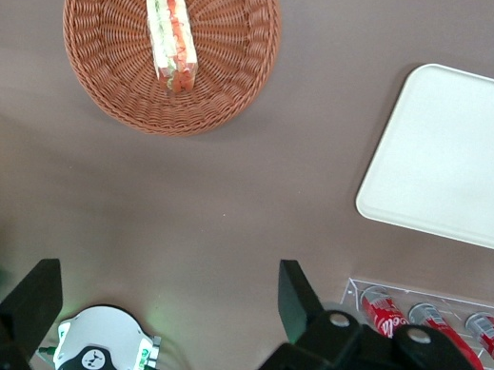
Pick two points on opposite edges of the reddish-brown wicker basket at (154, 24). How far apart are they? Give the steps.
True size: about 29.1 cm
Edges: (64, 24), (280, 24)
Size in pixels = 280 - 64 = 216 px
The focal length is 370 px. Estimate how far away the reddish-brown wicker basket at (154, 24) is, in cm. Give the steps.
Depth = focal length * true size / size in pixels = 370 * 29.1 / 216 = 49.8 cm
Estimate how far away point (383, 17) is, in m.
0.528
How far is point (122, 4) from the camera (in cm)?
52.9
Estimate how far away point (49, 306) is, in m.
0.136
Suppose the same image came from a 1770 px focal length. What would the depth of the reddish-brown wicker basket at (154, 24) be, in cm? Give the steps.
Depth = focal length * true size / size in pixels = 1770 * 29.1 / 216 = 238.5 cm
